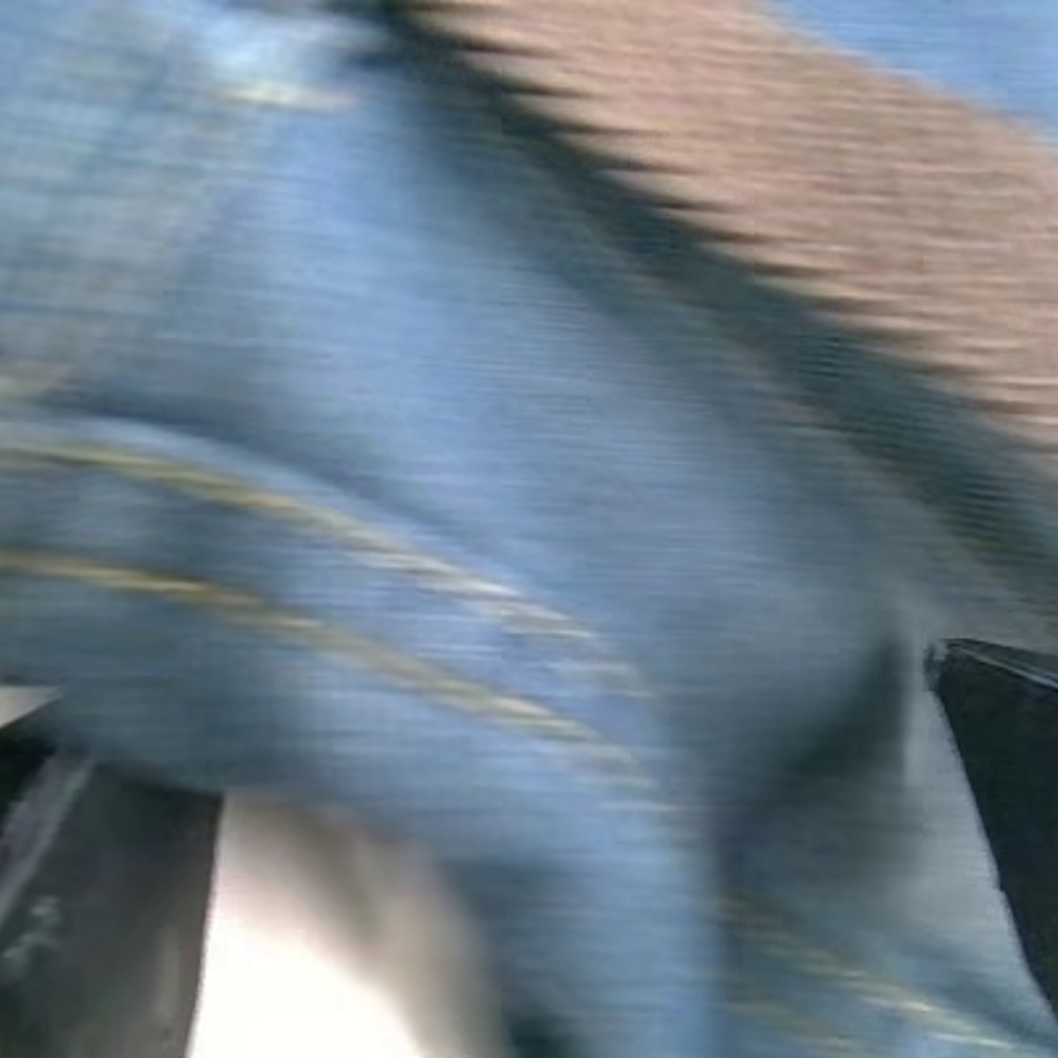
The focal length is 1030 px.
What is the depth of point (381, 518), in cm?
6.8
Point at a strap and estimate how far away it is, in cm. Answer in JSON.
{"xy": [985, 262], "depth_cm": 7.9}
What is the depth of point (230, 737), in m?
0.066
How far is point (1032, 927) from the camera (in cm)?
8.3
